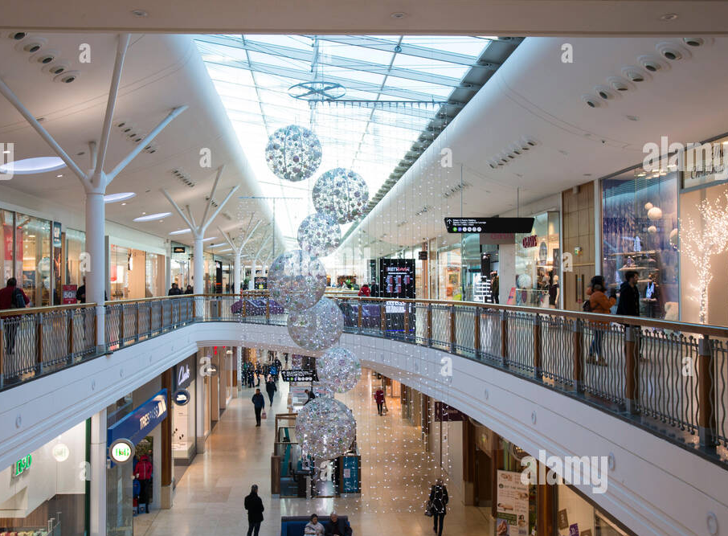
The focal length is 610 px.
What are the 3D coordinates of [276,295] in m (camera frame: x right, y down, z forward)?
(-1.35, 0.42, 9.15)

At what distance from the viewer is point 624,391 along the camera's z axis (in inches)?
218

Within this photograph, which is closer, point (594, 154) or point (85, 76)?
point (85, 76)

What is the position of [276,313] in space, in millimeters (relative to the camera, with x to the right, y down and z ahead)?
(-3041, 1604, 20843)

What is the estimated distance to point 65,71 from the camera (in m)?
9.28

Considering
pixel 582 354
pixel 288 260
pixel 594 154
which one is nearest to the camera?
pixel 582 354

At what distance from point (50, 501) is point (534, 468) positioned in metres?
9.38

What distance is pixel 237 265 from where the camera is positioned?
3402 cm

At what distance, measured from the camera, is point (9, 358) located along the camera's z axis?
6.87 metres

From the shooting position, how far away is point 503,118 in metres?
12.8

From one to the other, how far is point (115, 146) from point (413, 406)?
17943 mm

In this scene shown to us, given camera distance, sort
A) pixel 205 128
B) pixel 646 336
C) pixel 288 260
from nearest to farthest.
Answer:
1. pixel 646 336
2. pixel 288 260
3. pixel 205 128

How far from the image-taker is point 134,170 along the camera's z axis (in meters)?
17.0

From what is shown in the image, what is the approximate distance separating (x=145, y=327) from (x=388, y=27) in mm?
10594

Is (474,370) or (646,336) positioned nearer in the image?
(646,336)

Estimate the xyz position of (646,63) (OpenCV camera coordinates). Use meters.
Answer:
(3.81, -2.75, 8.62)

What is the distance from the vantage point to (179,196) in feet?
74.3

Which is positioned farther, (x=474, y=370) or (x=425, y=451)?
(x=425, y=451)

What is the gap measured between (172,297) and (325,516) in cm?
720

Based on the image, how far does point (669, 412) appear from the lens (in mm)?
4932

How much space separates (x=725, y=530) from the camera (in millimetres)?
3974

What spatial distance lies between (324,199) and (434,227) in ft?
64.6

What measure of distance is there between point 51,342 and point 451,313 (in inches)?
260
